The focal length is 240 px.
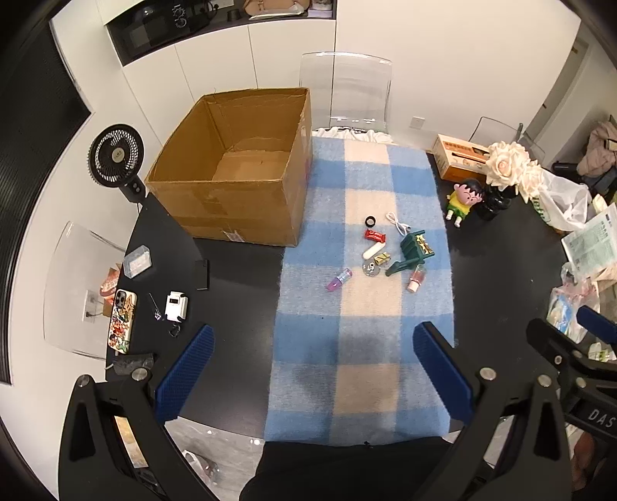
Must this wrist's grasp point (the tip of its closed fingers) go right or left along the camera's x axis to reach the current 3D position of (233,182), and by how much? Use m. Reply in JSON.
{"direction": "left", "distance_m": 0.116}

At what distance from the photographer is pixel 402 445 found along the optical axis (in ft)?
1.098

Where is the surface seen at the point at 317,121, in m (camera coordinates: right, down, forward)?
(0.020, -0.673, 1.068)

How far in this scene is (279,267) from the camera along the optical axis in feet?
1.645

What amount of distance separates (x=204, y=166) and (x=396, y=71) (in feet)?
3.717

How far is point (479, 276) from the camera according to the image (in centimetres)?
48.7

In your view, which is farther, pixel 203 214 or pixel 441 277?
pixel 441 277

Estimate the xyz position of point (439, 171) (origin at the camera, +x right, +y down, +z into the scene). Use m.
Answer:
(0.377, -0.249, 0.610)

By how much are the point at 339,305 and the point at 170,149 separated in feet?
1.572

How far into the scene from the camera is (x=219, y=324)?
45.5cm

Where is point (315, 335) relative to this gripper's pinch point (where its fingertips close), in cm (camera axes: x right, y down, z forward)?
(0.3, 12.4, 31.5)

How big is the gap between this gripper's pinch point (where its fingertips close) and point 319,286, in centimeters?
35.4

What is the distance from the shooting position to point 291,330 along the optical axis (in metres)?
0.450

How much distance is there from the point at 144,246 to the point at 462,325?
0.802 meters

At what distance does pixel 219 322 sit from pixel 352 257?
318 mm

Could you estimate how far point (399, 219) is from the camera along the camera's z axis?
544mm

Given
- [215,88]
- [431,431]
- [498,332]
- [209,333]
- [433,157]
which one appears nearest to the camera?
[209,333]

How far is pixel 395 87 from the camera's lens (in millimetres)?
1045

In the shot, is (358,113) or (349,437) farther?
(358,113)

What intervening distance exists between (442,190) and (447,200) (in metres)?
0.035

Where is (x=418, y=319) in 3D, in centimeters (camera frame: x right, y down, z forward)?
(22.0, 13.7, 45.4)

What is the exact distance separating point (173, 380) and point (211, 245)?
1.634 ft

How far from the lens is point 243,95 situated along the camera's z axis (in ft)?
1.477

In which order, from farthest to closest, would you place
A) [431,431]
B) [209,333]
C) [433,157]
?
[433,157], [431,431], [209,333]

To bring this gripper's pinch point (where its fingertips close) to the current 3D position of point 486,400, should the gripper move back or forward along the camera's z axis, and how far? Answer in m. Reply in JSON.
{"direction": "back", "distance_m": 0.080}

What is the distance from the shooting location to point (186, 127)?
0.423 m

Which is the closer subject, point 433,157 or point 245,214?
point 245,214
